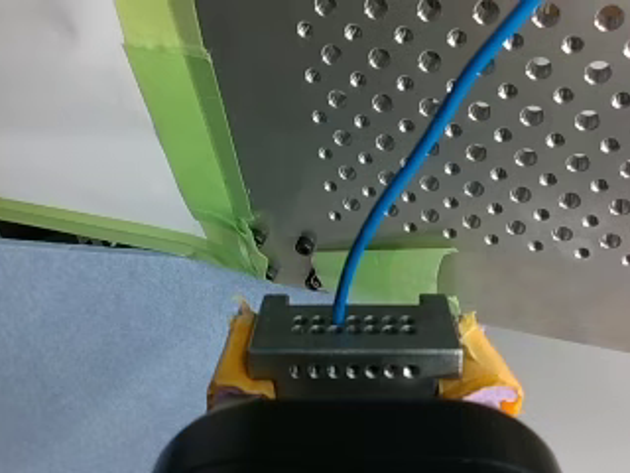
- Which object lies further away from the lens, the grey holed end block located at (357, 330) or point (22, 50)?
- Point (22, 50)
